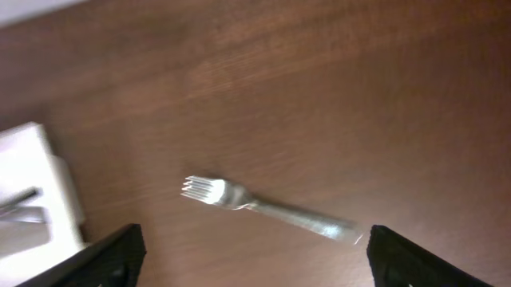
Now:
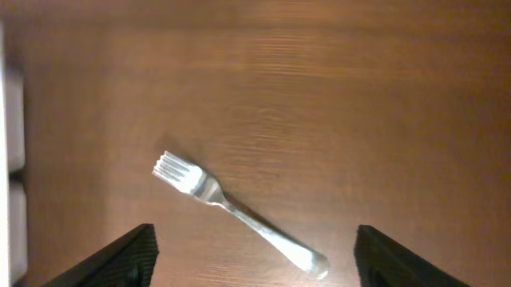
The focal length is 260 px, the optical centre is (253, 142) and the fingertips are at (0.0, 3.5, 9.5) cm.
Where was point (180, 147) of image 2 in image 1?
[199, 167]
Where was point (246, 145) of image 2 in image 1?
[254, 149]
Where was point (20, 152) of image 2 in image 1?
[79, 210]
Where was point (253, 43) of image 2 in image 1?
[233, 62]
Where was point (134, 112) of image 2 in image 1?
[153, 150]
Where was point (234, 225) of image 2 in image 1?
[265, 220]
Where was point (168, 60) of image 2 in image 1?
[168, 99]
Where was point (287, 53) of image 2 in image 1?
[263, 61]
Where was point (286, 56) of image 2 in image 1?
[263, 63]
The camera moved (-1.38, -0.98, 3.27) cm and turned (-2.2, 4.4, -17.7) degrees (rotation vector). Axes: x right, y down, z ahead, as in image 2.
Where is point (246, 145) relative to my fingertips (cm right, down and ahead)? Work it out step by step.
Same point in image 1: (254, 149)
Lens distortion: small
Without the rotation = (254, 149) rotated by (2.2, -4.4, 17.7) degrees = (234, 136)
Disparity in x = 234 − 246 = -12 px
Pixels from centre = 234 − 253 = -19 px
Depth = (focal length × move right − pixels from centre × move ahead) ÷ disparity = (260 × (-1.38) − (-19) × 3.27) ÷ (-12) = (-358.8 − (-62.13)) ÷ (-12) = -296.67 ÷ (-12) = 24.7 cm
Right of the camera = (x − centre x) × depth ÷ focal length = (246 − 253) × 24.7 ÷ 260 = -0.7 cm
Down from the camera = (y − centre y) × depth ÷ focal length = (145 − 142) × 24.7 ÷ 260 = 0.3 cm
From the fingertips = (right, down, depth) − fingertips = (-0.7, 0.3, 24.7) − (0.0, 3.5, 9.5) = (-0.7, -3.2, 15.2) cm
Between the fingers? no
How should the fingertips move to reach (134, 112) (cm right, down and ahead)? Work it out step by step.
Same point in image 1: (153, 150)
Lens distortion: small
Without the rotation = (153, 150) rotated by (2.2, -4.4, 17.7) degrees = (133, 105)
Disparity in y = 105 − 112 = -7 px, too small to triangulate
Depth by eye ≈ 25.2 cm
Right of the camera = (x − centre x) × depth ÷ focal length = (134 − 253) × 25.2 ÷ 260 = -11.5 cm
Down from the camera = (y − centre y) × depth ÷ focal length = (112 − 142) × 25.2 ÷ 260 = -2.9 cm
From the fingertips = (right, down, depth) − fingertips = (-11.5, -2.9, 25.2) − (0.0, 3.5, 9.5) = (-11.5, -6.4, 15.7) cm
Between the fingers? no
